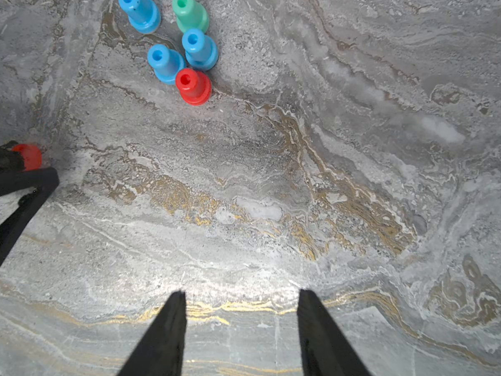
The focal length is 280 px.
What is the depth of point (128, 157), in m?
0.245
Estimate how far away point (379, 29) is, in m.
0.229
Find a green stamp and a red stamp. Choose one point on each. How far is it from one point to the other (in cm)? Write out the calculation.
Green stamp: pixel (190, 14), depth ≈ 21.2 cm
Red stamp: pixel (194, 87), depth ≈ 20.7 cm
Offset across the image ≈ 5.2 cm
Depth offset = 21.2 − 20.7 = 0.5 cm
Straight-line distance = √(offset across the image² + depth offset²) = √(5.2² + 0.5²) = 5.2 cm
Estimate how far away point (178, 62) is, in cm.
22.5
